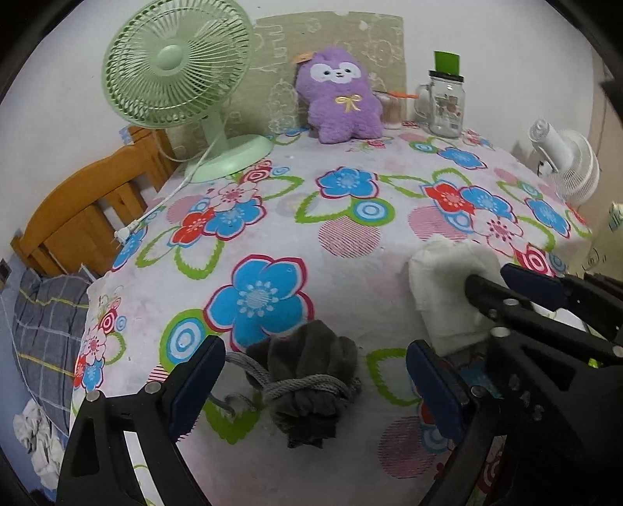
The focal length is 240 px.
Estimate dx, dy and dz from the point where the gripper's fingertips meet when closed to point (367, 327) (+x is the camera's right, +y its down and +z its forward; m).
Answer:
(0.034, 0.001, 0.019)

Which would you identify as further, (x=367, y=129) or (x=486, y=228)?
(x=367, y=129)

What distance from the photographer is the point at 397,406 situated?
0.11 metres

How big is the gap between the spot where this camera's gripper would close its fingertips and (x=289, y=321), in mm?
34

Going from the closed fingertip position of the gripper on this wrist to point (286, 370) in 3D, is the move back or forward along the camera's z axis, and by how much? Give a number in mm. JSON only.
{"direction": "back", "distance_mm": 24}

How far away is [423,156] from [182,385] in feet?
1.27

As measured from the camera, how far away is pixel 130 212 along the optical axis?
0.48 m

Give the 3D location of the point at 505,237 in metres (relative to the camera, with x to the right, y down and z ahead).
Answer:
(0.192, -0.035, 0.182)

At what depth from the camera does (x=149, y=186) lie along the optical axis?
1.545 ft

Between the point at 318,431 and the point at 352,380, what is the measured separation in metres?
0.03

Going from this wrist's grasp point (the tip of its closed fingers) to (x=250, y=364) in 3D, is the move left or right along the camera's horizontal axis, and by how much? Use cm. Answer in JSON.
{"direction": "left", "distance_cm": 3.3}

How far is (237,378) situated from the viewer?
5.35 inches

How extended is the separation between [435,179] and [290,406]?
11.59 inches

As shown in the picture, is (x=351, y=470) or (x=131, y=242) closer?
(x=351, y=470)

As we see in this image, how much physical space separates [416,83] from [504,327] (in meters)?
0.59

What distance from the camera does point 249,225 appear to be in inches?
9.38

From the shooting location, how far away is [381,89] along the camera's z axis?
40.8cm

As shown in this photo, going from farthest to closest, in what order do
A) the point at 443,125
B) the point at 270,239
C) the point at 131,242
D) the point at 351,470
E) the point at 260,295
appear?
1. the point at 443,125
2. the point at 131,242
3. the point at 270,239
4. the point at 260,295
5. the point at 351,470

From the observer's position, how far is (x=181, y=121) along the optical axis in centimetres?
24.4

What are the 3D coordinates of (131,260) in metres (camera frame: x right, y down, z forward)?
(-0.226, -0.014, 0.234)

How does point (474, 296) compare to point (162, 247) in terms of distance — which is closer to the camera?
point (474, 296)

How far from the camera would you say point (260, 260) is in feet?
0.66

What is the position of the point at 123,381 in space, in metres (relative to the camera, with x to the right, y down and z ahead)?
(-0.156, 0.089, 0.134)

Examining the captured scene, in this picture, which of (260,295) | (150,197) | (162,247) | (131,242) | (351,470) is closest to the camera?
(351,470)

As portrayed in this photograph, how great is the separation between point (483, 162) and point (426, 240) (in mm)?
256

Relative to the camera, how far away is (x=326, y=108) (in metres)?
0.33

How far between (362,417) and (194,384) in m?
0.09
